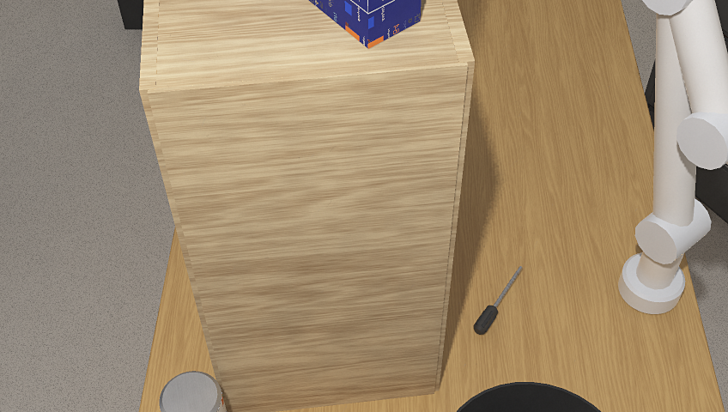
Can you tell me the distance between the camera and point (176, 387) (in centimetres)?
97.9

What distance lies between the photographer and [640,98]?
4.702 ft

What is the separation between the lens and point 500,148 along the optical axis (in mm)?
1368

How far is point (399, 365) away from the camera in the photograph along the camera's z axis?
1.045 m

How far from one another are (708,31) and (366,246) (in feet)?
1.292

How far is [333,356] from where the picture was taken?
101.3 centimetres

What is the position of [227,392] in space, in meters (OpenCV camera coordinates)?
(-0.155, 0.212, 1.046)

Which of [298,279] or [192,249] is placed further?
[298,279]

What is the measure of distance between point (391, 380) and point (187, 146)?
45.0 cm

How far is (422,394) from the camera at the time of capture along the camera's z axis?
1105mm

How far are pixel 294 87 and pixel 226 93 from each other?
5.2cm

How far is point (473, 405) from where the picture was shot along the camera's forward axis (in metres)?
0.985

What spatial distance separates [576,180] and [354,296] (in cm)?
52.2

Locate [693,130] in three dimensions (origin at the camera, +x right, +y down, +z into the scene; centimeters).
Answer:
(33.3, -7.6, 93.1)

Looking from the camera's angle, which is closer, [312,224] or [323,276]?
[312,224]

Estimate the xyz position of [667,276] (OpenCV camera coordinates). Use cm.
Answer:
(37.6, 8.8, 113.9)

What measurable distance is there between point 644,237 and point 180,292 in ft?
1.935

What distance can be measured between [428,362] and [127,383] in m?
0.977

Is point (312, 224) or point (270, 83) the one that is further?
point (312, 224)

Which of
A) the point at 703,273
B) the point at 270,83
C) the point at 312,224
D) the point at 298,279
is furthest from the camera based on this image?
the point at 703,273

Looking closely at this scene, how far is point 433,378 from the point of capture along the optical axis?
107.7cm

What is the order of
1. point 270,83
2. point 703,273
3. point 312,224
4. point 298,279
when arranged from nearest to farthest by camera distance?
point 270,83 → point 312,224 → point 298,279 → point 703,273

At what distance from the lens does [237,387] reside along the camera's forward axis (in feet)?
3.412
